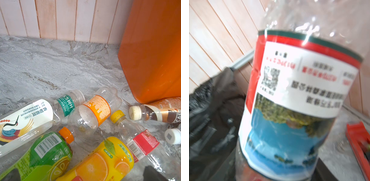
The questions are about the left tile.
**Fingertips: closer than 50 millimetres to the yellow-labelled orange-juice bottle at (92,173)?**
no

